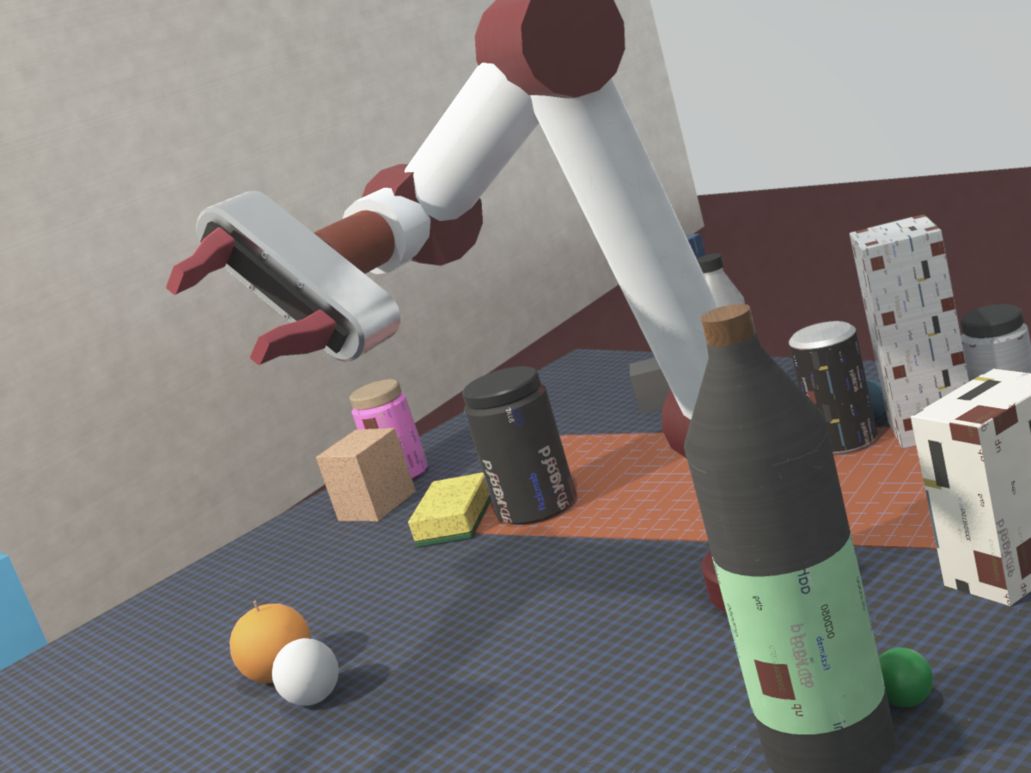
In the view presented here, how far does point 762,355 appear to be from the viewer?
2.484 ft

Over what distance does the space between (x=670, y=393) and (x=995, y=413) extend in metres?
0.254

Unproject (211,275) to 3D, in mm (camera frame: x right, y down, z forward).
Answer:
(-958, -351, 3986)

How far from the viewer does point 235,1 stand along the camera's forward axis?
13.443 ft

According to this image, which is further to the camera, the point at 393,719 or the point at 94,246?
the point at 94,246

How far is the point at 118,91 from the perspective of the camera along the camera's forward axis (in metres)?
3.743

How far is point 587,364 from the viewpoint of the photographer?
5.899 feet

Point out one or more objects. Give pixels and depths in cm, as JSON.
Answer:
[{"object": "box", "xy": [366, 475], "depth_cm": 144.5}, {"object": "cube", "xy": [649, 385], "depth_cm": 153.6}]

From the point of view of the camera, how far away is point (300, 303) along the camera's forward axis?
0.885 metres

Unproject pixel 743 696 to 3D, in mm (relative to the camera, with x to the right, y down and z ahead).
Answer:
(168, 228, 930)

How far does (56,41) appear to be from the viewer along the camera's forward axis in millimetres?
3587

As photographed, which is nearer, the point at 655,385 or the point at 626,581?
the point at 626,581

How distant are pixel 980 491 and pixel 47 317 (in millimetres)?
3105

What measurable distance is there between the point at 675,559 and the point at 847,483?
18.7 cm

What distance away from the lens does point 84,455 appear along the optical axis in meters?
3.614

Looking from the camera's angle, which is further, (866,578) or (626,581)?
(626,581)

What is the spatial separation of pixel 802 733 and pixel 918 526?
34.8 cm

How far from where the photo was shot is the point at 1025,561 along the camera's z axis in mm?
944
